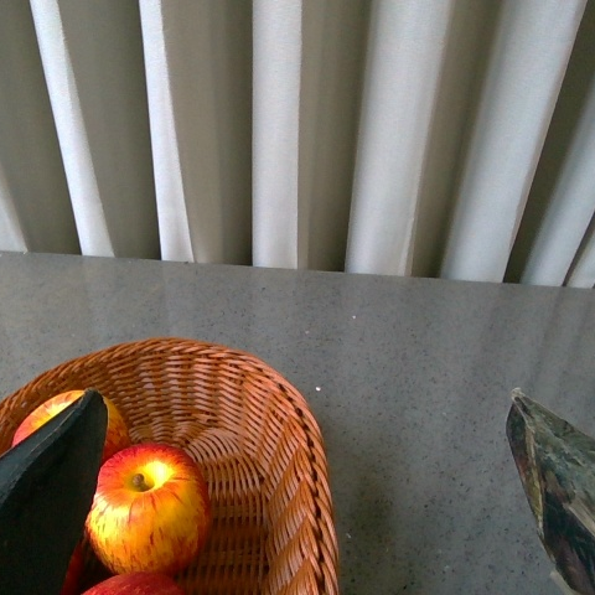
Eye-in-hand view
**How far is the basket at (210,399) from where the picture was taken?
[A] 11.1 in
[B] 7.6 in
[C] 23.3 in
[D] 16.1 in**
D

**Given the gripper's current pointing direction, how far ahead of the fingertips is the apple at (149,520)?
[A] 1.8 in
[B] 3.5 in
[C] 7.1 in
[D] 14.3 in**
B

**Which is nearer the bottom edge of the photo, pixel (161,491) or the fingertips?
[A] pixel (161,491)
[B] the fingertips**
A

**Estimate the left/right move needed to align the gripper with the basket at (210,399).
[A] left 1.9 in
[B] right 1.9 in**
A

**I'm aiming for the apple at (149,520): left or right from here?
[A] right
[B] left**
B

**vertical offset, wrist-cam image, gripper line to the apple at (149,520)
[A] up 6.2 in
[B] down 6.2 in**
B

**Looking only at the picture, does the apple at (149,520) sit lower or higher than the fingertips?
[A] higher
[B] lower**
B

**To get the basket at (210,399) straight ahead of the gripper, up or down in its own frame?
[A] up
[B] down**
B

